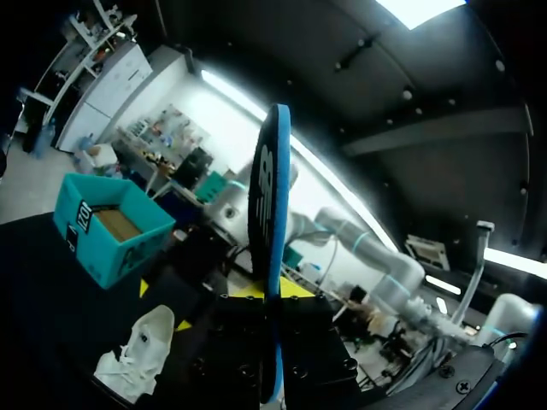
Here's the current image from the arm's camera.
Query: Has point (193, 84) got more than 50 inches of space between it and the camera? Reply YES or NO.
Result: YES
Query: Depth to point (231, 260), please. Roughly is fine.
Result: Roughly 312 centimeters
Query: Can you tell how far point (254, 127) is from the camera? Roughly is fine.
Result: Roughly 316 centimeters
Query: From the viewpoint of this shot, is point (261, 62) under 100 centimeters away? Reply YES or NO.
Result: NO
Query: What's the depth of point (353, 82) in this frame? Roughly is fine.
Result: Roughly 186 centimeters
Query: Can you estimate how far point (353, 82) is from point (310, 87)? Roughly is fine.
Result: Roughly 87 centimeters
